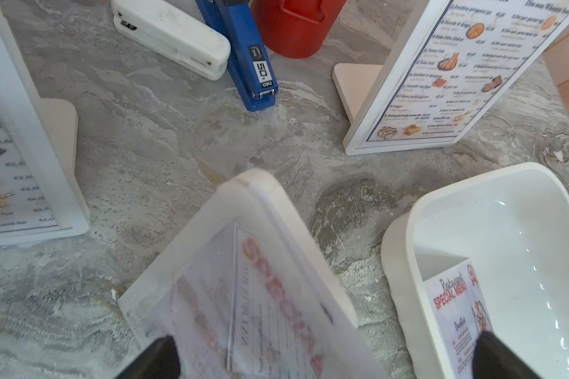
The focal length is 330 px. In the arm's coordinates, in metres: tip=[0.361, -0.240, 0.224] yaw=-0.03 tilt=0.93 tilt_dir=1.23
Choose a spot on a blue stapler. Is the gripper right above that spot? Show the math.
Blue stapler: pixel (238, 35)
Going straight down, the gripper lands at: (324, 348)
Gap right in the image ~ -0.020 m
Gap up in the image ~ 0.229 m
Image right, in the arm's axes = (cos(yaw), sin(yaw)) = (cos(-0.03), sin(-0.03)) = (1.000, -0.030)
Image up, in the arm's axes = (-sin(yaw), cos(yaw)) = (0.030, 1.000)
Move = gap right * image right + gap up * image up = -0.020 * (1.000, -0.030) + 0.229 * (0.030, 1.000) = (-0.013, 0.230) m
Goal = tip + move = (0.361, -0.240) + (-0.013, 0.230) = (0.348, -0.010) m
Length of the move = sqrt((-0.013)**2 + 0.230**2) = 0.230 m
Lined up (within 0.02 m)? 0.230 >= 0.02, so no
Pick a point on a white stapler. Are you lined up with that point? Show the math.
White stapler: pixel (171, 32)
Going straight down, the gripper lands at: (324, 348)
Gap right in the image ~ -0.076 m
Gap up in the image ~ 0.219 m
Image right, in the arm's axes = (cos(yaw), sin(yaw)) = (cos(-0.03), sin(-0.03)) = (1.000, -0.030)
Image up, in the arm's axes = (-sin(yaw), cos(yaw)) = (0.030, 1.000)
Move = gap right * image right + gap up * image up = -0.076 * (1.000, -0.030) + 0.219 * (0.030, 1.000) = (-0.069, 0.221) m
Goal = tip + move = (0.361, -0.240) + (-0.069, 0.221) = (0.292, -0.019) m
Length of the move = sqrt((-0.069)**2 + 0.221**2) = 0.232 m
Lined up (within 0.02 m)? 0.232 >= 0.02, so no
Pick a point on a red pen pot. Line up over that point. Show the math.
Red pen pot: pixel (299, 9)
Going straight down, the gripper lands at: (324, 348)
Gap right in the image ~ 0.029 m (measured parallel to the ground, though from here the point appears left of the landing spot)
Gap up in the image ~ 0.252 m
Image right, in the arm's axes = (cos(yaw), sin(yaw)) = (cos(-0.03), sin(-0.03)) = (1.000, -0.030)
Image up, in the arm's axes = (-sin(yaw), cos(yaw)) = (0.030, 1.000)
Move = gap right * image right + gap up * image up = 0.029 * (1.000, -0.030) + 0.252 * (0.030, 1.000) = (0.037, 0.251) m
Goal = tip + move = (0.361, -0.240) + (0.037, 0.251) = (0.398, 0.011) m
Length of the move = sqrt(0.037**2 + 0.251**2) = 0.254 m
Lined up before moving (within 0.02 m)? 0.254 >= 0.02, so no
